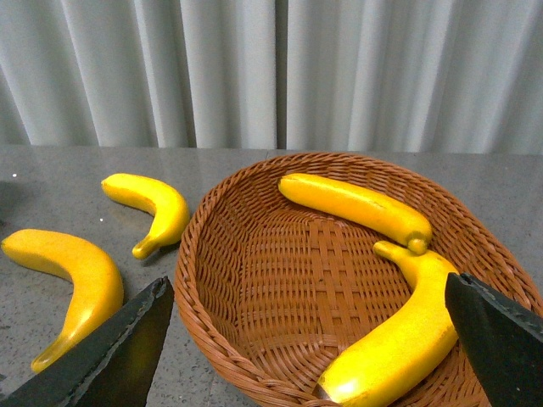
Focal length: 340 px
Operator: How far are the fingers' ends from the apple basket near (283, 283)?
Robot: about 21.4 cm
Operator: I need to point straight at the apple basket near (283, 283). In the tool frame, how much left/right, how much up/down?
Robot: right by 0.2 cm and down by 14.5 cm
